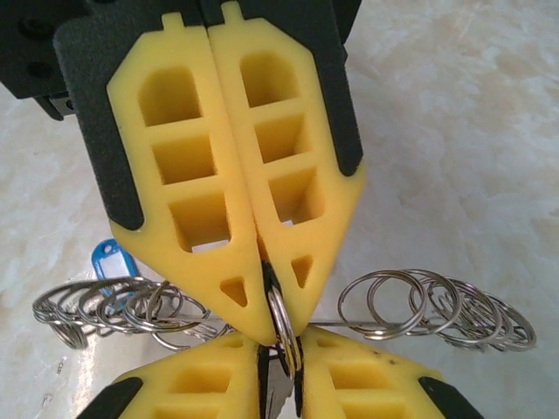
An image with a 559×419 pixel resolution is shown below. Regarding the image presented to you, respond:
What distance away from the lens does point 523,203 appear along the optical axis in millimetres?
248

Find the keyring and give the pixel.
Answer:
[463, 312]

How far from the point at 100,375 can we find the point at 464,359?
20.4cm

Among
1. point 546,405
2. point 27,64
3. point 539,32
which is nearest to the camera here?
point 27,64

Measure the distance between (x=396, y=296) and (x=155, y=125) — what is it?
7.35 inches

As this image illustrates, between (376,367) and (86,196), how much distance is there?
0.234 metres

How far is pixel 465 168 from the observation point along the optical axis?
0.262m

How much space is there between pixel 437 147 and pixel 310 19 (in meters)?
0.236

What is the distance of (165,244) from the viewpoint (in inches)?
2.45

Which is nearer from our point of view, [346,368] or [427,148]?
[346,368]

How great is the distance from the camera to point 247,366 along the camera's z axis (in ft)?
0.223

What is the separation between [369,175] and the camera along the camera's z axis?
10.06 inches

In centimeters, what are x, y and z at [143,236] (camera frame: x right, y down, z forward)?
(-2.4, 0.4, 6.1)

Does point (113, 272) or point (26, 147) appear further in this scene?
point (26, 147)

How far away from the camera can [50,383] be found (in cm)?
18.3

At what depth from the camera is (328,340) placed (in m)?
0.080

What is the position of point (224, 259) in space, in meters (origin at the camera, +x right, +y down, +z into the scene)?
(-0.010, 0.009, 0.065)

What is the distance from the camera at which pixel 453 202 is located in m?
0.247
